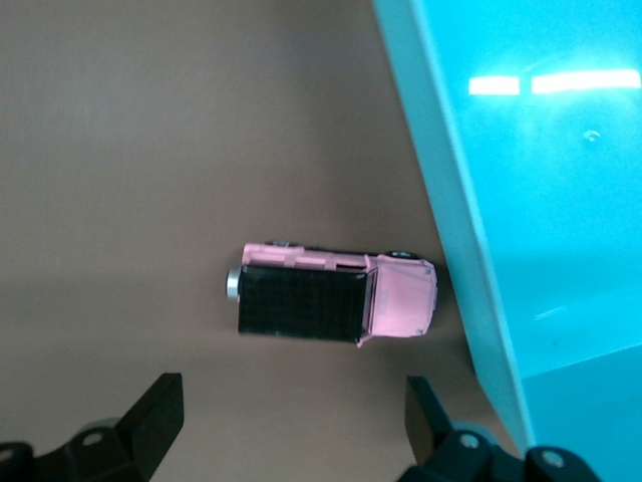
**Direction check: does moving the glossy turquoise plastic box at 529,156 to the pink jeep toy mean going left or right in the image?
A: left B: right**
A

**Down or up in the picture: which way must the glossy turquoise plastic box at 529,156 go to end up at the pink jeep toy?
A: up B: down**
B

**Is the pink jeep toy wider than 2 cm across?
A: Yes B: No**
A

